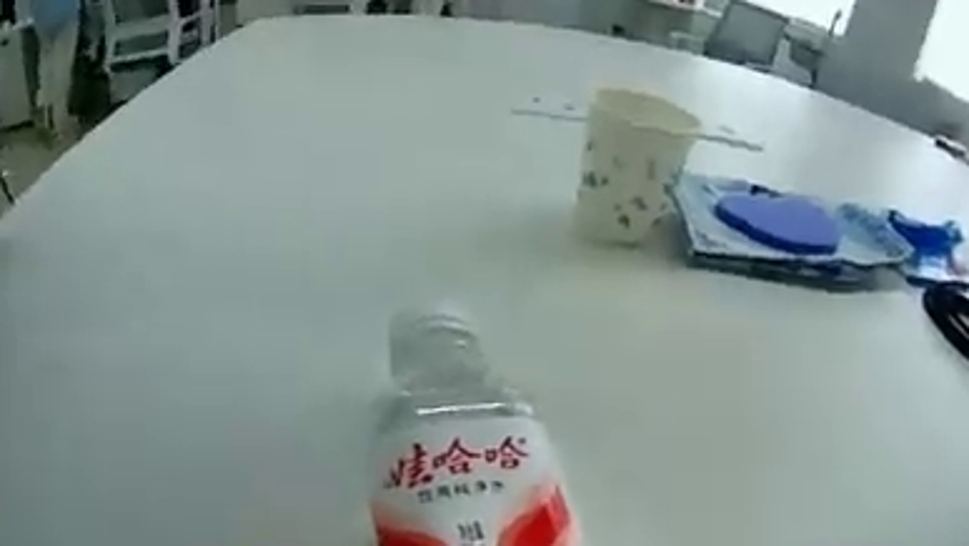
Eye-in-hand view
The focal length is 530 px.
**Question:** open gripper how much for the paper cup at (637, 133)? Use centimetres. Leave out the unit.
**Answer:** 5.4

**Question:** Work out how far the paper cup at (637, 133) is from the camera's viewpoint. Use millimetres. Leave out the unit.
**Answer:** 264

